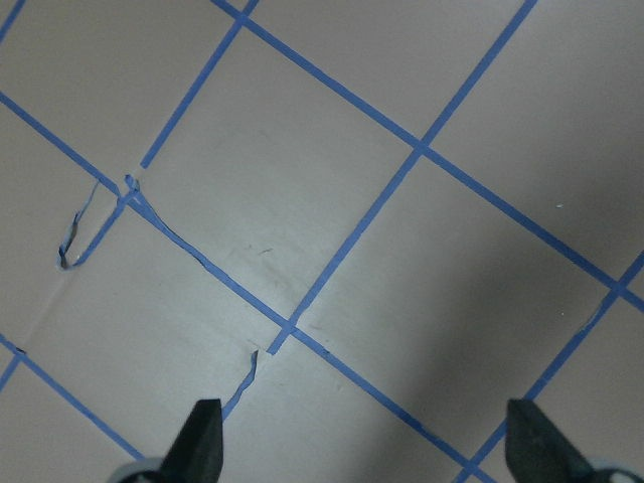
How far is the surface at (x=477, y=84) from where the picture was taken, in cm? Looking through the camera, the surface at (x=477, y=84) is about 47.3 cm away.
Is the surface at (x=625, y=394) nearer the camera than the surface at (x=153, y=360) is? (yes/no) Yes
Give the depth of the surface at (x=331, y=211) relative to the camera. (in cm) Seen from the camera, the surface at (x=331, y=211) lies at a depth of 50.0 cm.
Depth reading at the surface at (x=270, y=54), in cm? The scene depth at the surface at (x=270, y=54) is 50.1 cm.
